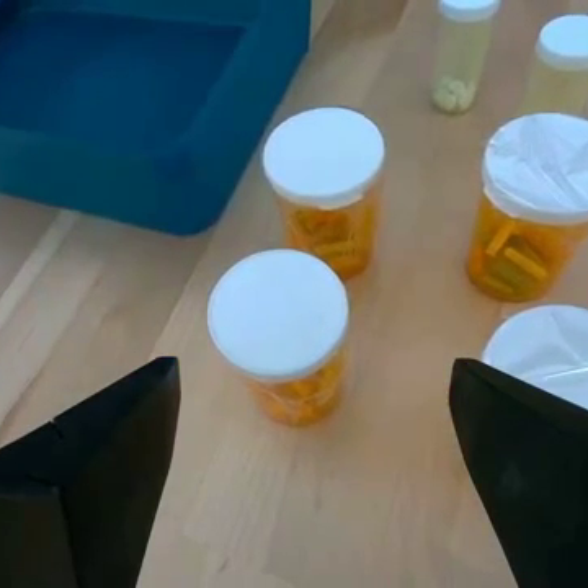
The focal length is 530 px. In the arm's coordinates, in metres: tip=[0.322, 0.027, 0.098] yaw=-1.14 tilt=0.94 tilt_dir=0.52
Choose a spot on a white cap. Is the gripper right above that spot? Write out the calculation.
White cap: pixel (562, 348)
Spot straight below the gripper: (328, 507)
Offset right in the image ~ 0.069 m
Offset up in the image ~ 0.025 m
Image right, in the arm's axes = (cos(yaw), sin(yaw)) = (cos(-1.14), sin(-1.14)) = (0.418, -0.909)
Image up, in the arm's axes = (-sin(yaw), cos(yaw)) = (0.909, 0.418)
Move = offset right * image right + offset up * image up = 0.069 * (0.418, -0.909) + 0.025 * (0.909, 0.418) = (0.052, -0.052) m
New position = tip + move = (0.322, 0.027) + (0.052, -0.052) = (0.374, -0.025) m
Length of the move = sqrt(0.052**2 + (-0.052)**2) = 0.074 m
Lined up (within 0.02 m)? 0.074 >= 0.02, so no
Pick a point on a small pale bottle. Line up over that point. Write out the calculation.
Small pale bottle: pixel (464, 30)
Spot straight below the gripper: (328, 507)
Offset right in the image ~ 0.078 m
Offset up in the image ~ 0.195 m
Image right, in the arm's axes = (cos(yaw), sin(yaw)) = (cos(-1.14), sin(-1.14)) = (0.418, -0.909)
Image up, in the arm's axes = (-sin(yaw), cos(yaw)) = (0.909, 0.418)
Move = offset right * image right + offset up * image up = 0.078 * (0.418, -0.909) + 0.195 * (0.909, 0.418) = (0.210, 0.011) m
New position = tip + move = (0.322, 0.027) + (0.210, 0.011) = (0.532, 0.038) m
Length of the move = sqrt(0.210**2 + 0.011**2) = 0.210 m
Already lined up (within 0.02 m)? 0.210 >= 0.02, so no
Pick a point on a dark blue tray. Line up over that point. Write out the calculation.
Dark blue tray: pixel (84, 105)
Spot straight below the gripper: (328, 507)
Offset right in the image ~ -0.142 m
Offset up in the image ~ 0.250 m
Image right, in the arm's axes = (cos(yaw), sin(yaw)) = (cos(-1.14), sin(-1.14)) = (0.418, -0.909)
Image up, in the arm's axes = (-sin(yaw), cos(yaw)) = (0.909, 0.418)
Move = offset right * image right + offset up * image up = -0.142 * (0.418, -0.909) + 0.250 * (0.909, 0.418) = (0.168, 0.234) m
New position = tip + move = (0.322, 0.027) + (0.168, 0.234) = (0.490, 0.261) m
Length of the move = sqrt(0.168**2 + 0.234**2) = 0.288 m
Already lined up (within 0.02 m)? 0.288 >= 0.02, so no
